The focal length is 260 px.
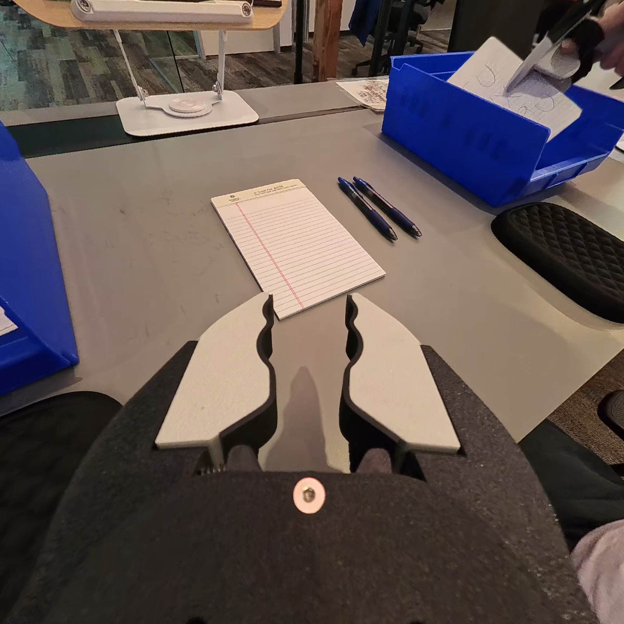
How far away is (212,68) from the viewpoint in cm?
285.8

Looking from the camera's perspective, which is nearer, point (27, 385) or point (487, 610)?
point (487, 610)

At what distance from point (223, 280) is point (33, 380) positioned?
0.507 feet

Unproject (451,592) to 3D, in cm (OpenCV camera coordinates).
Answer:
(2.1, 4.2, 3.9)

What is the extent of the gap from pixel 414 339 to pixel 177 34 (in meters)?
5.193

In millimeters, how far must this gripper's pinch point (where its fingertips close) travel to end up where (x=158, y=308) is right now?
170

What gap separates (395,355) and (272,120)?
572 millimetres

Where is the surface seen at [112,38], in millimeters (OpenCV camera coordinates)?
(-2478, -3400, 3259)

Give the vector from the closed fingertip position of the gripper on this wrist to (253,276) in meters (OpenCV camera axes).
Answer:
(-0.060, -0.029, 0.127)

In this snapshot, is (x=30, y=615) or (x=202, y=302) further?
(x=202, y=302)

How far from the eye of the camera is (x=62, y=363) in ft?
0.575

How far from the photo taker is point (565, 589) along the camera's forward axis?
1.67 inches

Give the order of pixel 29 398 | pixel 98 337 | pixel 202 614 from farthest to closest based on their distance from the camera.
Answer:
pixel 98 337
pixel 29 398
pixel 202 614

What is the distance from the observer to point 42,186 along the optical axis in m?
0.314

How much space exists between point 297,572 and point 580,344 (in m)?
0.335

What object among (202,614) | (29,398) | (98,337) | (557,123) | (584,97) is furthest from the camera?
(584,97)

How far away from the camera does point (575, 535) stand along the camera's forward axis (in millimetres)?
271

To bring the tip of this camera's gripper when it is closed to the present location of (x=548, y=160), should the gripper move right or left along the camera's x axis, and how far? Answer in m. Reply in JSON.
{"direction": "right", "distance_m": 0.404}

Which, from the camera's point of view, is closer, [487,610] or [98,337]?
[487,610]

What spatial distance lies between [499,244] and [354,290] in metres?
0.210

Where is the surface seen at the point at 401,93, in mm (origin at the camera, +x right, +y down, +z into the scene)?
(145, -353, 422)

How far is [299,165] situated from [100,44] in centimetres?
469.9

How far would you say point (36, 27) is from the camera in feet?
10.808

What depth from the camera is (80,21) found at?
0.313 metres

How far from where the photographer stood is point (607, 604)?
19.1cm

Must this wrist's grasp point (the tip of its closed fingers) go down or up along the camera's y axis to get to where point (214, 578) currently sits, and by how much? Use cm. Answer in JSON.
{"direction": "down", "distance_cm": 4.8}

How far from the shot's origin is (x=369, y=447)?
7.1cm
